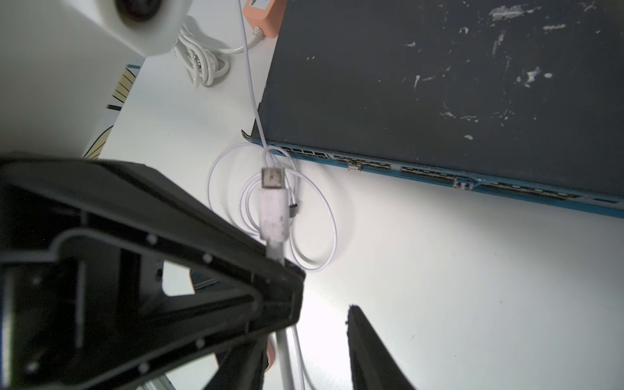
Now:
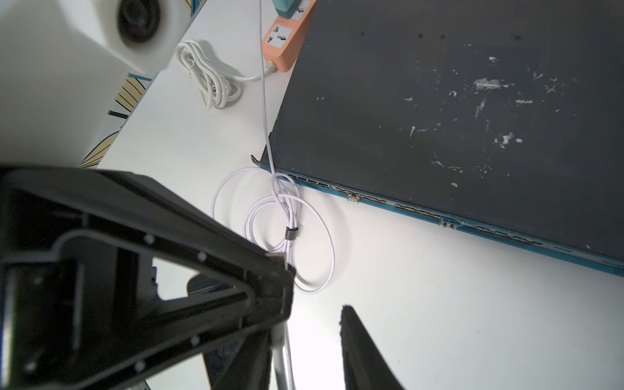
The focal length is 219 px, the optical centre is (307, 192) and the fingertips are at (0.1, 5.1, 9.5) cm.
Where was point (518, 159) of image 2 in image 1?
[548, 98]
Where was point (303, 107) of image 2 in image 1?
[291, 70]
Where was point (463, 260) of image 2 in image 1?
[481, 223]
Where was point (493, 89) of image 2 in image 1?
[514, 17]
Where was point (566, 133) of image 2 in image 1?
[611, 58]
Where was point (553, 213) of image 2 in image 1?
[594, 158]
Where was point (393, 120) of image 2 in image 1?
[393, 72]
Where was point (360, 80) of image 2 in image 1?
[354, 30]
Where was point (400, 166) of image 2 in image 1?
[404, 123]
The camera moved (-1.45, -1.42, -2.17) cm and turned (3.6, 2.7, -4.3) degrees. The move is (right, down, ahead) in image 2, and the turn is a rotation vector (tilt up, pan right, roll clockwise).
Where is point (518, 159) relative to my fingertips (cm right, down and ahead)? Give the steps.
Same point in image 1: (548, 98)
Lens distortion: small, but non-square pixels can throw off triangulation
Depth: about 20.0 cm
Right of the camera: about 19.4 cm
Down from the camera: about -2.9 cm
From the fingertips = (right, down, depth) - fingertips = (19.4, -2.9, 20.0) - (0.1, 5.1, 9.5) = (19.3, -8.0, 10.5) cm
Between the fingers? no
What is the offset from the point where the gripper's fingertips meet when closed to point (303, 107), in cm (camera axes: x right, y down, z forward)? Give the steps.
Same point in image 1: (291, 70)
Lens distortion: small, but non-square pixels can throw off triangulation
Depth: about 28.0 cm
Right of the camera: about -0.5 cm
Down from the camera: about -10.2 cm
From the fingertips = (right, down, depth) - fingertips = (-0.5, -10.2, 28.0) - (0.1, 5.1, 9.5) = (-0.6, -15.3, 18.5) cm
Between the fingers? no
